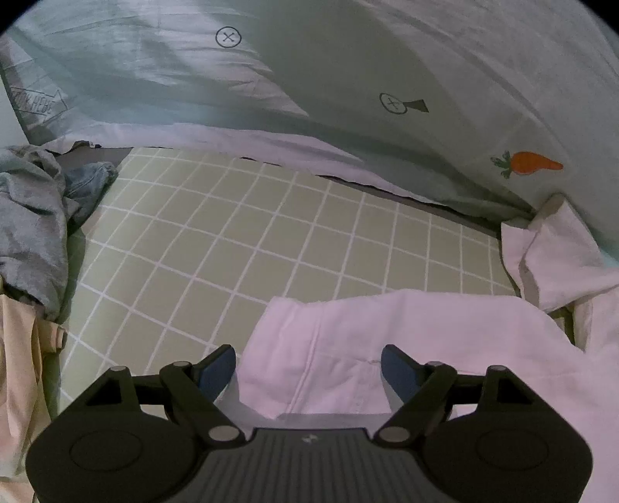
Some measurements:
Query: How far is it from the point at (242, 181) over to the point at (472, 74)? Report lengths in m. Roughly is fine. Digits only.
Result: 0.23
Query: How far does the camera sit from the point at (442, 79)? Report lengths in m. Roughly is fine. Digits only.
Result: 0.17
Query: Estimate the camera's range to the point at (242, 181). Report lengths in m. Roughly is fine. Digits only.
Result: 0.26
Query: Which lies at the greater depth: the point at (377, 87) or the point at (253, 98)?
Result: point at (253, 98)
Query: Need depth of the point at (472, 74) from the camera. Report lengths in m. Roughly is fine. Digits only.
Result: 0.15
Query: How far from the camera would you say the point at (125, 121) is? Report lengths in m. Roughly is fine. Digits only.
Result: 0.30
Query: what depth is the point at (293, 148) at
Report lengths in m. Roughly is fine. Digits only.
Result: 0.29
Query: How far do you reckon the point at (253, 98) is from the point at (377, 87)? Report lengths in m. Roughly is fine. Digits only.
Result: 0.14
